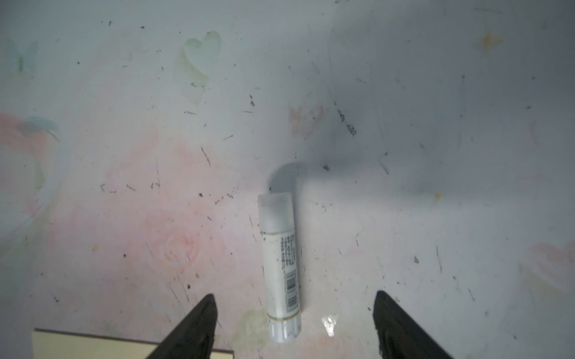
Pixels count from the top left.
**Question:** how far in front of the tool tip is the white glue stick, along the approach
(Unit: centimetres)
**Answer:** 4

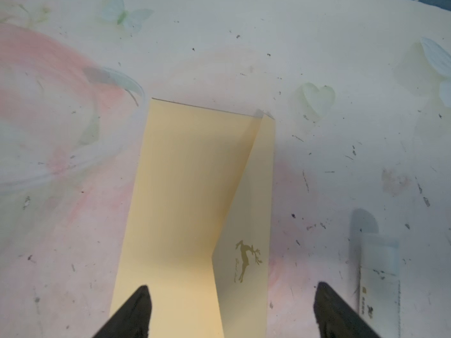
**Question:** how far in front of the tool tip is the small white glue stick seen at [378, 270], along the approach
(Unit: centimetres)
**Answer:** 5

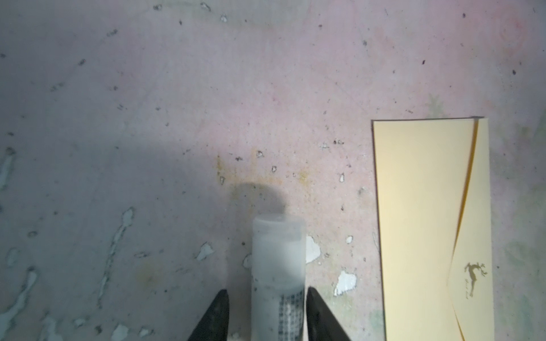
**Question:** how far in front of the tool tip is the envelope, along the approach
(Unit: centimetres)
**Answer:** 5

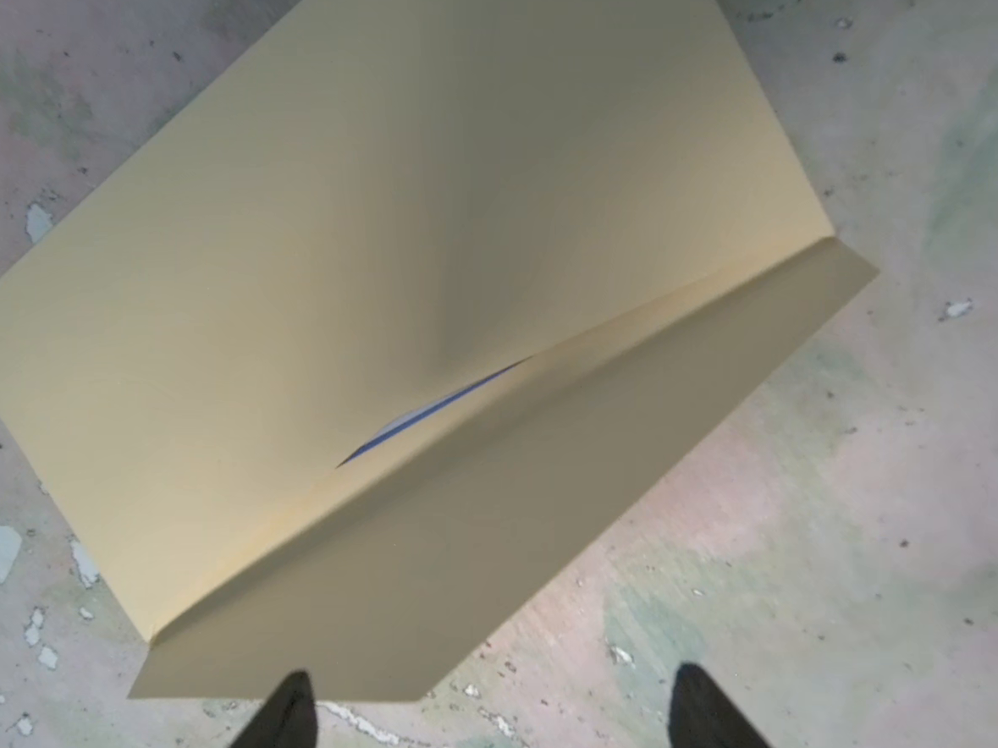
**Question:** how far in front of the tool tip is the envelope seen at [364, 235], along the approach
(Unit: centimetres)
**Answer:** 8

